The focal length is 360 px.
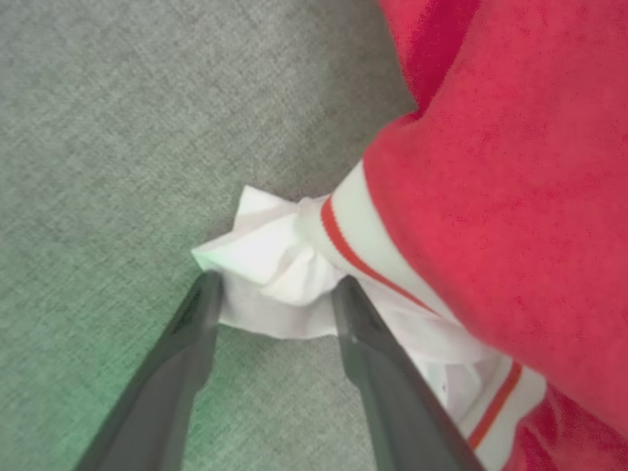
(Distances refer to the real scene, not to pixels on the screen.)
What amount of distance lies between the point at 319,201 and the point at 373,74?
36mm

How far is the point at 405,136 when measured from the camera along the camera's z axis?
7.5 cm

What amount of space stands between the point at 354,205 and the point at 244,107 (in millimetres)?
37

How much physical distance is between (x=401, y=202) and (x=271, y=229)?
0.034m

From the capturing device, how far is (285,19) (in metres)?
0.084

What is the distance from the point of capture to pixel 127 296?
88mm

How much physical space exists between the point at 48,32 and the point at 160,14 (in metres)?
0.026

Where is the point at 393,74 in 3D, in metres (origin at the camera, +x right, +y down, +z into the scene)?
(0.021, -0.042, 0.093)

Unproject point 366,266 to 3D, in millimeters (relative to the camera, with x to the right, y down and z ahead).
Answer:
(12, 7, 82)

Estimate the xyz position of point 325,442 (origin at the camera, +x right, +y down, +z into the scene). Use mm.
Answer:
(4, 66, 115)

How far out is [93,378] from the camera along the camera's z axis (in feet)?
0.295

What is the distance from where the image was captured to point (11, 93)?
0.072 m

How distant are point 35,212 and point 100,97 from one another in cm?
3.2

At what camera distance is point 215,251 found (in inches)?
3.45

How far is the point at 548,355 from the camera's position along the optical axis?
74 millimetres

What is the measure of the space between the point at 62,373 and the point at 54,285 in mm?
25

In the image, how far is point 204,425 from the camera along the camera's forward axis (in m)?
0.102

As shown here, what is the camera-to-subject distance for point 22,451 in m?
0.089
